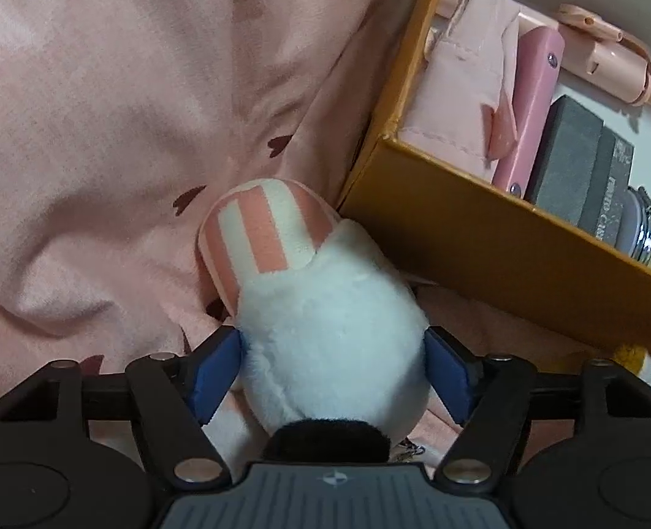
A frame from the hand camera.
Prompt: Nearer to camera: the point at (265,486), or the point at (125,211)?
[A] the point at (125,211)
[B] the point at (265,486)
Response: B

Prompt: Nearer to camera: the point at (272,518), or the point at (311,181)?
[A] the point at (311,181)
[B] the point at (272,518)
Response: B

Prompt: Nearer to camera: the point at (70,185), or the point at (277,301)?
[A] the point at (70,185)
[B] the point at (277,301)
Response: A

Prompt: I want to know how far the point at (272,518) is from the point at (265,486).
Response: 6 millimeters.

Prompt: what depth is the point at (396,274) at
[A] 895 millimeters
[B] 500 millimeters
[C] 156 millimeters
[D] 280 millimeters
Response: C

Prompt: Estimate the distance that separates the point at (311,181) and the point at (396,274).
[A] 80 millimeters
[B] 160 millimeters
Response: A

